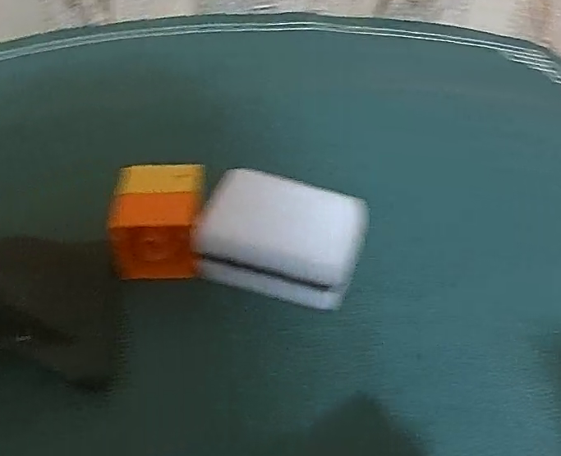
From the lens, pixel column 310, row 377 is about 182 mm away.
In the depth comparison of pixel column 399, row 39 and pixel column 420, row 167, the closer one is pixel column 420, row 167.
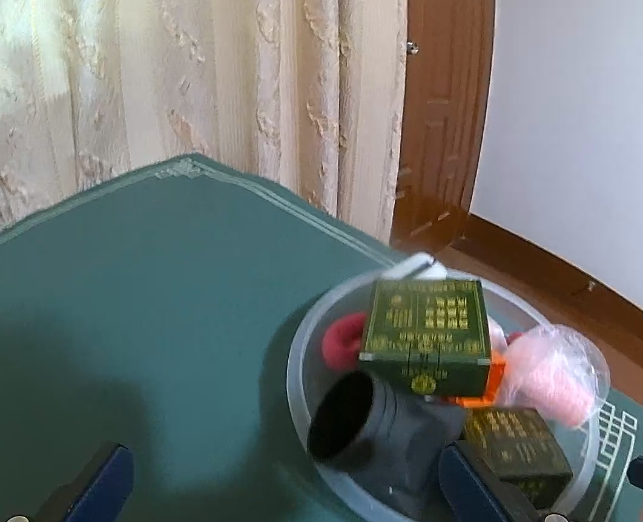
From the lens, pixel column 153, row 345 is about 267 mm away.
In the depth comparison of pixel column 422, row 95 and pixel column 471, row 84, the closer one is pixel column 422, row 95.
